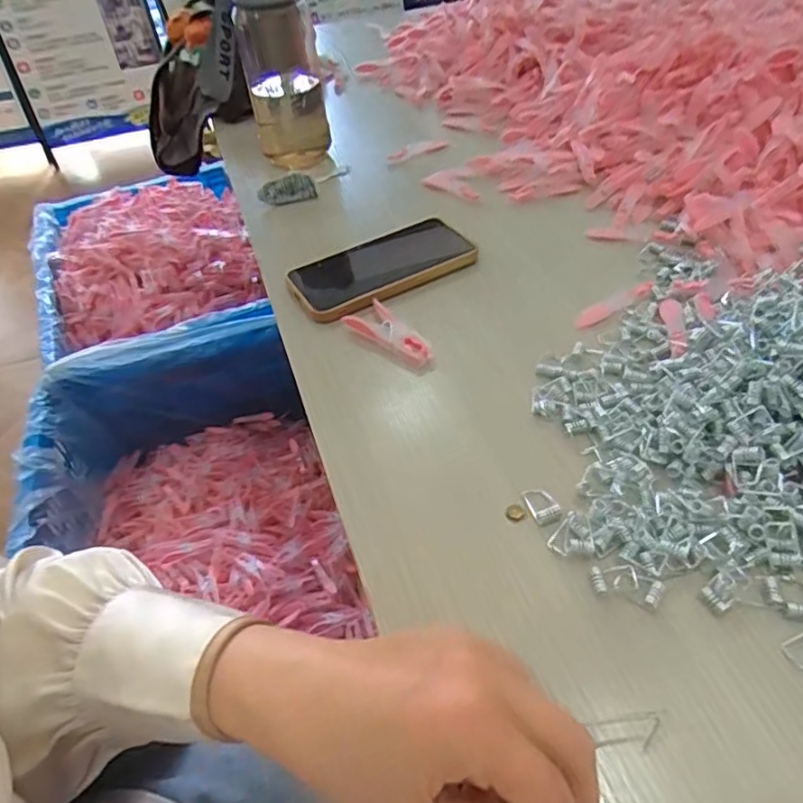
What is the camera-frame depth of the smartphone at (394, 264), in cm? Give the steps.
Opposite edges: (299, 303), (467, 239)
True span across the view ~ 15.8 cm
Span in pixels = sqrt((467 - 299)**2 + (303 - 239)**2) = 180 px
Focal length ~ 590 px
Distance from the camera = focal length * true span / span in pixels = 590 * 15.8 / 180 = 51.8 cm
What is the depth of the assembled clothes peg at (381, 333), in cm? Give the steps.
Opposite edges: (355, 314), (420, 368)
True span across the view ~ 6.4 cm
Span in pixels = sqrt((420 - 355)**2 + (368 - 314)**2) = 85 px
Distance from the camera = focal length * true span / span in pixels = 590 * 6.4 / 85 = 44.4 cm
